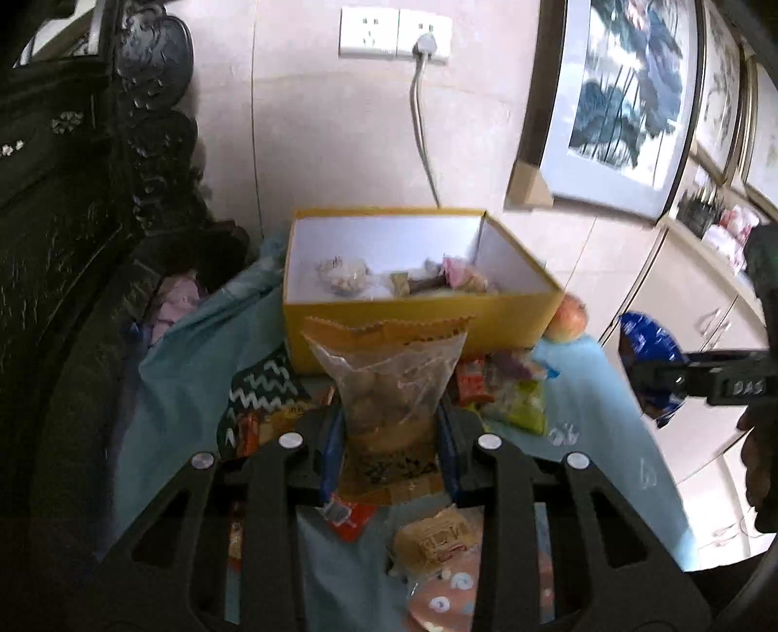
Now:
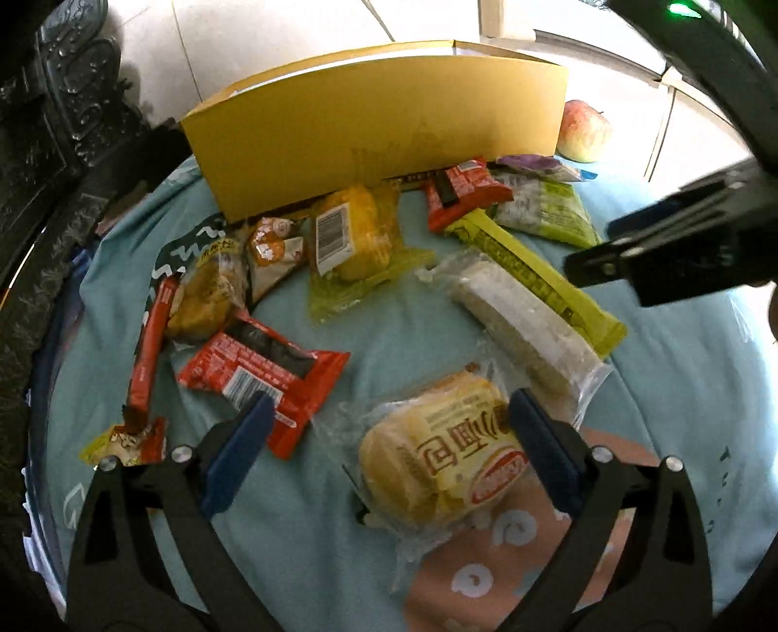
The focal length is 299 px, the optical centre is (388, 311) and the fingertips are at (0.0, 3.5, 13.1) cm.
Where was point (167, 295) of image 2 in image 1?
[255, 427]
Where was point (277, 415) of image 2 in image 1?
[347, 520]
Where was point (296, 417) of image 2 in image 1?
[356, 522]
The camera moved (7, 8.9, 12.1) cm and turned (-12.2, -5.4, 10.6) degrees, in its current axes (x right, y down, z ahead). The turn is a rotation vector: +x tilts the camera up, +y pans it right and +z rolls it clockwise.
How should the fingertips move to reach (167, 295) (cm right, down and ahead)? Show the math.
Same point in image 1: (255, 427)
Lens distortion: too large to triangulate
Depth by eye ≈ 16.9 cm
Right of the camera ≈ -15.6 cm
Down from the camera ≈ -1.1 cm
From the fingertips = (right, down, depth) - fingertips = (-15.6, -1.1, 16.9) - (0.0, 3.5, 13.1) = (-15.6, -4.6, 3.8) cm
Would the fingertips close on that exact spot? no
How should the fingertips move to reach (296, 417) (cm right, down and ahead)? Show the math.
Same point in image 1: (356, 522)
Lens distortion: too large to triangulate
Depth by eye ≈ 13.0 cm
Right of the camera ≈ -4.3 cm
Down from the camera ≈ 5.0 cm
From the fingertips = (right, down, depth) - fingertips = (-4.3, 5.0, 13.0) - (0.0, 3.5, 13.1) = (-4.3, 1.5, -0.1) cm
Would the fingertips close on that exact spot? maybe
